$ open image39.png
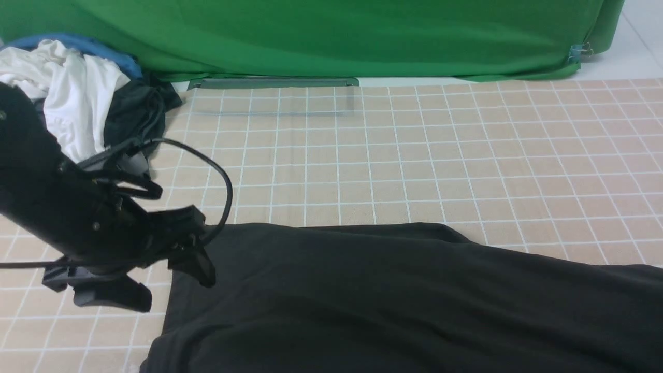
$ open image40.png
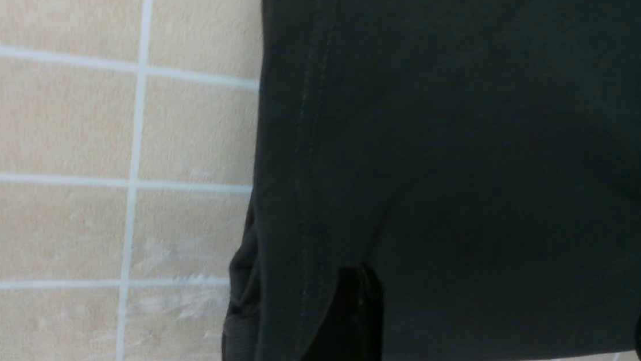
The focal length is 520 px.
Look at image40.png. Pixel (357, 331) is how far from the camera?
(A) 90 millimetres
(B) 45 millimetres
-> (A)
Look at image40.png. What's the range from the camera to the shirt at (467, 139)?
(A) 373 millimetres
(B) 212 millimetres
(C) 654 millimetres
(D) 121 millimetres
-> (B)
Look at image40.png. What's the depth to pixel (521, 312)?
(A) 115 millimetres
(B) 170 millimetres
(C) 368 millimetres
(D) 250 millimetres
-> (D)
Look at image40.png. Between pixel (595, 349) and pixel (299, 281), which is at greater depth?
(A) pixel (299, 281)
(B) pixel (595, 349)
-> (B)
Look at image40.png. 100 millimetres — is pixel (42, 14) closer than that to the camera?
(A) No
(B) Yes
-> (A)
